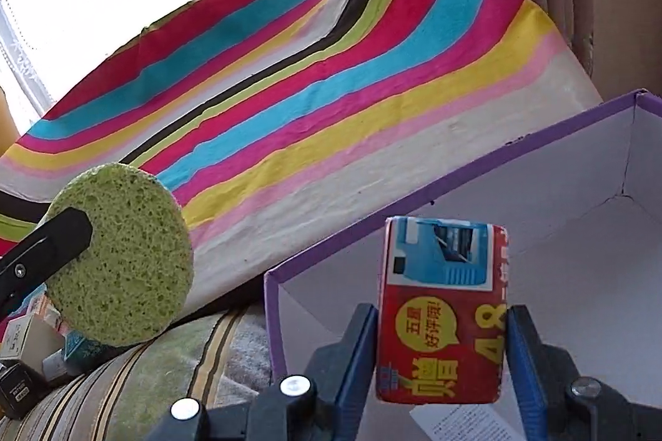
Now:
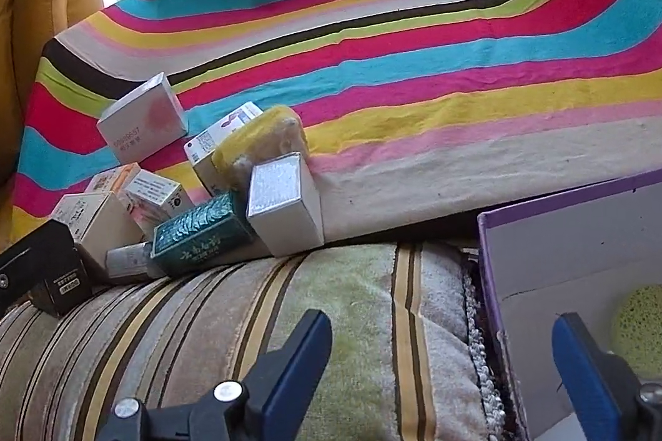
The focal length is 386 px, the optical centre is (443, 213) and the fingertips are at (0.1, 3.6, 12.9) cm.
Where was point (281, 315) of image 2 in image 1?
[123, 390]
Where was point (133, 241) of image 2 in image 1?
[57, 348]
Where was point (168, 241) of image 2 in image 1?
[72, 344]
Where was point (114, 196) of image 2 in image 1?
[38, 315]
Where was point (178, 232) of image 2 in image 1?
[77, 335]
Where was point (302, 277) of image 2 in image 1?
[144, 356]
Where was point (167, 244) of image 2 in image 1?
[72, 347]
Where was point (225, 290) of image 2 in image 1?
[102, 377]
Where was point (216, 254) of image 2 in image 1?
[106, 348]
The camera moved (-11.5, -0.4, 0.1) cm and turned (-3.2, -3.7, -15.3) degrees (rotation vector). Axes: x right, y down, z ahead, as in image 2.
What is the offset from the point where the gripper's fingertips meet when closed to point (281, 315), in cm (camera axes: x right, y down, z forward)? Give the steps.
In image 1: (123, 390)
Lens distortion: too large to triangulate
Depth by eye: about 15.6 cm
Right of the camera: about -7.2 cm
Down from the camera: about 4.5 cm
From the fingertips = (right, down, depth) - fingertips = (-7.2, 4.5, 15.6) - (0.1, 3.6, 12.9) = (-7.3, 0.9, 2.7) cm
Between the fingers? no
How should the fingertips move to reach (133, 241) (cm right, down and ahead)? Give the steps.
In image 1: (57, 348)
Lens distortion: too large to triangulate
Depth by eye: about 22.8 cm
Right of the camera: about -24.2 cm
Down from the camera: about 2.2 cm
From the fingertips = (right, down, depth) - fingertips = (-24.2, 2.2, 22.8) - (0.1, 3.6, 12.9) = (-24.3, -1.4, 9.9) cm
Between the fingers? no
